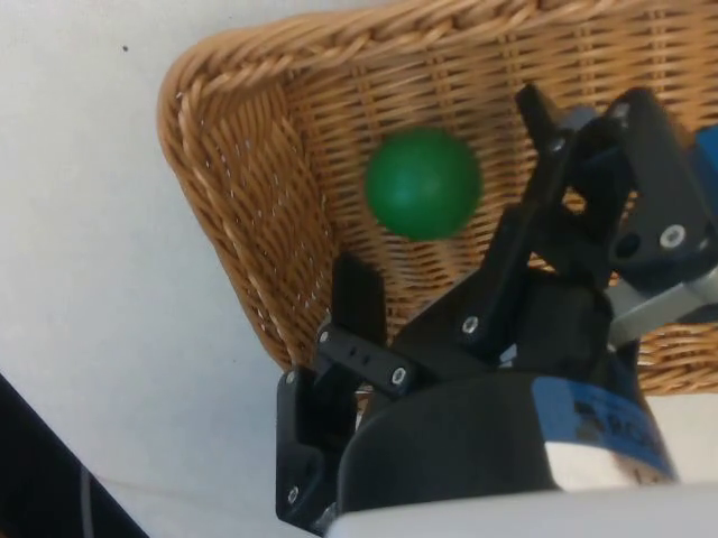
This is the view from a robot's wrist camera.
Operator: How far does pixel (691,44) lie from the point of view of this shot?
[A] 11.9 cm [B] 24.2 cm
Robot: B
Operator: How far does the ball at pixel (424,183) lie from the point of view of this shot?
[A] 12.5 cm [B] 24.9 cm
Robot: B
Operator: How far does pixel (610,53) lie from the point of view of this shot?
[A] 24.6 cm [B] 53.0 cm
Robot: A
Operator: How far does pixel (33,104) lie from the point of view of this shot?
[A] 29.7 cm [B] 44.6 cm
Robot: A
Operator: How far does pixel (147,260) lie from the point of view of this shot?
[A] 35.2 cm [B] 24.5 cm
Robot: A
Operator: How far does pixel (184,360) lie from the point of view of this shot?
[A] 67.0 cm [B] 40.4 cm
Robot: B
